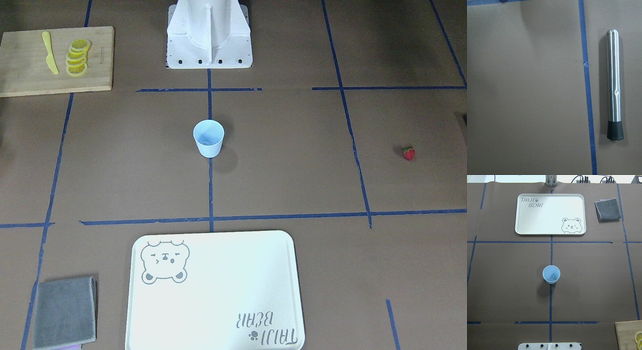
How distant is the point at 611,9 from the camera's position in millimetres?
322

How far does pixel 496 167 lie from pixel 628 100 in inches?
11.72

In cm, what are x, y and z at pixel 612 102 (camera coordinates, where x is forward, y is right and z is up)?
(31.4, 10.9, -2.9)

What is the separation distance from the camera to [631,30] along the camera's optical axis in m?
0.322

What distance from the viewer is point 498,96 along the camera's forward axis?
34.0cm

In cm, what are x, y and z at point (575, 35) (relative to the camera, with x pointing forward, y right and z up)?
(32.7, 4.0, 10.1)

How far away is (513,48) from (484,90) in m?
0.099

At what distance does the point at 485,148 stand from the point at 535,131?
0.352 feet

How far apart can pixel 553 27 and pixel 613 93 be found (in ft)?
0.559

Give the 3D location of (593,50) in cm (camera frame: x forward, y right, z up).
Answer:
(32.7, 7.7, 7.3)

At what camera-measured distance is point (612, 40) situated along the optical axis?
310 mm

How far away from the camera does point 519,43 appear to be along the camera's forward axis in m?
0.333

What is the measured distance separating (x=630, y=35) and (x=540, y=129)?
0.846ft

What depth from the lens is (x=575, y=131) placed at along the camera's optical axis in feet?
1.109

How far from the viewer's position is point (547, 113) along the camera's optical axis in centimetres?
33.8

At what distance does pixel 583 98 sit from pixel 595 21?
0.150 meters

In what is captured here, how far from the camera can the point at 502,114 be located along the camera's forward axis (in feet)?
1.122

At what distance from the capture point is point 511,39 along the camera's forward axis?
333mm
